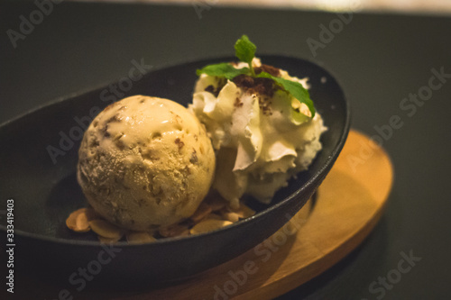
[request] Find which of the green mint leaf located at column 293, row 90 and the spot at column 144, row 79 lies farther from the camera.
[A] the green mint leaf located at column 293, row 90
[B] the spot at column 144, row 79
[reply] B
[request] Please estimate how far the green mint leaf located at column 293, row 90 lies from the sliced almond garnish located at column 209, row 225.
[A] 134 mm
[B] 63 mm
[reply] B
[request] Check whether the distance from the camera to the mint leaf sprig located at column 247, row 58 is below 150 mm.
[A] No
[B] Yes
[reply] A
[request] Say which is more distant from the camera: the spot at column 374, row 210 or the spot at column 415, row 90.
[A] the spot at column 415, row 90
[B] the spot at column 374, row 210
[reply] A
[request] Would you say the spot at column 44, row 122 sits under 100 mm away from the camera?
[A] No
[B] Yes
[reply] A
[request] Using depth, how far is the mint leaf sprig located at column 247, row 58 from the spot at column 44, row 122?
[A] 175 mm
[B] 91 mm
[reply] B
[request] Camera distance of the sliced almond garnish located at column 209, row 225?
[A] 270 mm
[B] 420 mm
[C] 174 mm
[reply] A
